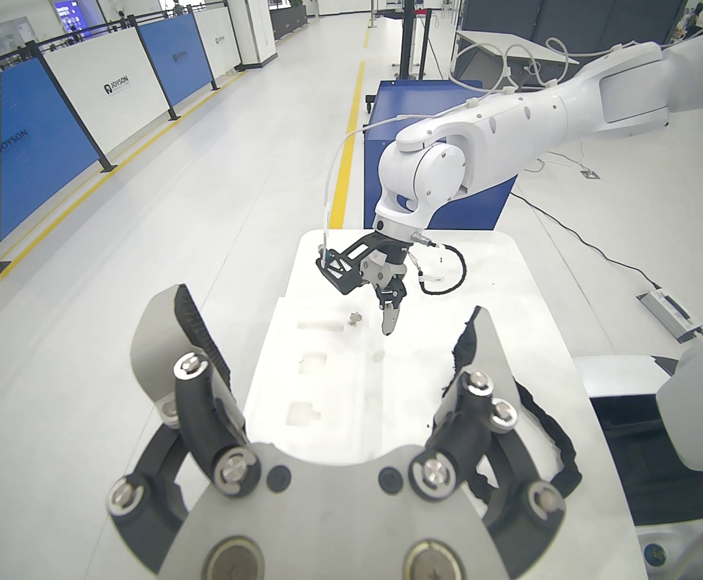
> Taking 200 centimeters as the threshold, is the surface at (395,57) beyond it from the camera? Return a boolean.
True
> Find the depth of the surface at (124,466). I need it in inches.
Roughly 38 inches.
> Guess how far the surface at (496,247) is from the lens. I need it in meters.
Looks like 0.69 meters.
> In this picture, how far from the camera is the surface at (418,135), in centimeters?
Its depth is about 31 centimeters.
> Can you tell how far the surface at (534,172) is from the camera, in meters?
2.06 meters.
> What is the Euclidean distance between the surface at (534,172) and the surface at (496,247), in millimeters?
Straight line: 2011 millimeters.
